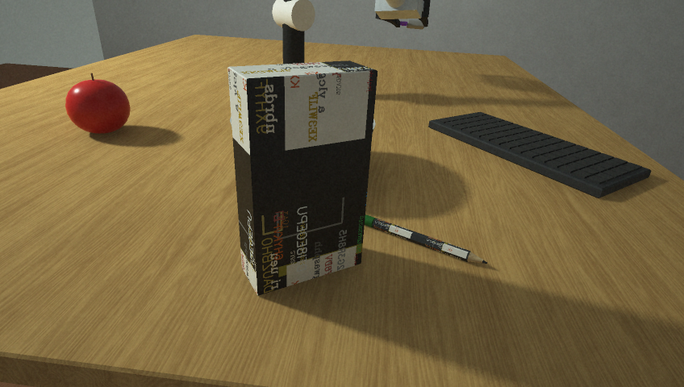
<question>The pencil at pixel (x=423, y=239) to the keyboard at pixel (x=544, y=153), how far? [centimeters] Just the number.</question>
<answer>31.2</answer>
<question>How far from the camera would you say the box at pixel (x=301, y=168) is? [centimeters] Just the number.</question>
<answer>30.4</answer>
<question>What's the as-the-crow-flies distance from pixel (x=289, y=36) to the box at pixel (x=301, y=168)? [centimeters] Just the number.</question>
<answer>61.1</answer>
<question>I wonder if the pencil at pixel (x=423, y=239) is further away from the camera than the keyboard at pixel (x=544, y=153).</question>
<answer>no</answer>
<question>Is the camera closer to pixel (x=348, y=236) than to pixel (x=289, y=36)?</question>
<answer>yes</answer>
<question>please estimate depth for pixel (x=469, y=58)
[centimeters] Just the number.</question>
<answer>144.5</answer>
